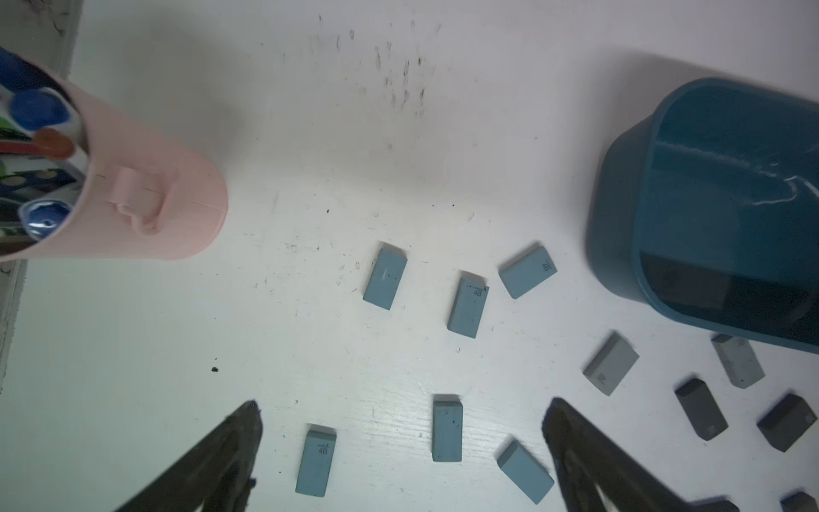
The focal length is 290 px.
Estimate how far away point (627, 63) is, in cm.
26.7
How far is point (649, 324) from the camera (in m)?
0.26
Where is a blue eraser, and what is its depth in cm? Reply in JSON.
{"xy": [533, 269], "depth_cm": 25.1}
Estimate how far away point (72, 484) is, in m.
0.24
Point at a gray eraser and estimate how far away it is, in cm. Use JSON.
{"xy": [615, 358], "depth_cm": 25.3}
